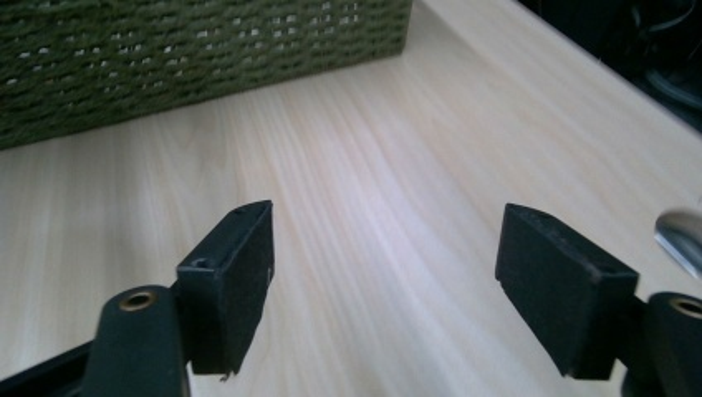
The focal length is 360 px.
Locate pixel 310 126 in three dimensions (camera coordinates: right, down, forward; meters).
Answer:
(-0.031, -0.055, 0.277)

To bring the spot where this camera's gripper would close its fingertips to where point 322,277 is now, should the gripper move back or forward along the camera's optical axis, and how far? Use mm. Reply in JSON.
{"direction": "forward", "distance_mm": 96}

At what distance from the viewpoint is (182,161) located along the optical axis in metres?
0.258

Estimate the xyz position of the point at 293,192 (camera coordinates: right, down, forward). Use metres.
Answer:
(-0.038, -0.004, 0.242)

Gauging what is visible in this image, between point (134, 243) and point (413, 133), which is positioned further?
point (413, 133)

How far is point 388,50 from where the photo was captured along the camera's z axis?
0.319 meters

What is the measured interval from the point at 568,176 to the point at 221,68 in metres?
0.266

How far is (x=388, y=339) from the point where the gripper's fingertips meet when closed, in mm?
103

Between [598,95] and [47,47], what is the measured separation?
0.401 meters

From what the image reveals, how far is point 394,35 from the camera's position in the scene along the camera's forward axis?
0.309 meters

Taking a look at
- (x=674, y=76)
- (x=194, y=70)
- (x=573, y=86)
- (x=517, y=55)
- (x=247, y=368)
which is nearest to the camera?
(x=247, y=368)

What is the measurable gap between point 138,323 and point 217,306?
1.3cm

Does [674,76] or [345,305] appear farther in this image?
[674,76]

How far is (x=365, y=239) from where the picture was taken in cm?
22.2

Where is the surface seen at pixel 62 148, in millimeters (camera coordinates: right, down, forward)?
(-215, -37, 266)

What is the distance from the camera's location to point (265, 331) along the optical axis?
191 millimetres

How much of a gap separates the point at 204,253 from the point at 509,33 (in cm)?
37.5

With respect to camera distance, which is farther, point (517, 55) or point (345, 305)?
point (517, 55)

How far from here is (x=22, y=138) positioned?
0.260 metres

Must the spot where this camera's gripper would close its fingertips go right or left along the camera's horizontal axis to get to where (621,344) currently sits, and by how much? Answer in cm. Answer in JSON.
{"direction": "right", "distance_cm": 4.2}

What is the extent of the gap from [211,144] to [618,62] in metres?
1.408

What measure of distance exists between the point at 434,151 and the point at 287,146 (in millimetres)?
108

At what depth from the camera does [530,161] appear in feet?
0.846

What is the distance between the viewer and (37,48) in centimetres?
21.9

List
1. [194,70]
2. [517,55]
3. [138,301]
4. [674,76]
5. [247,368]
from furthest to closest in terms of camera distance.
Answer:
[674,76], [517,55], [194,70], [247,368], [138,301]

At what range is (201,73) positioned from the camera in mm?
270

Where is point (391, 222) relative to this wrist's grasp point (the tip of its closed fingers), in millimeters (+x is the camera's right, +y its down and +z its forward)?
(17, 9, 117)
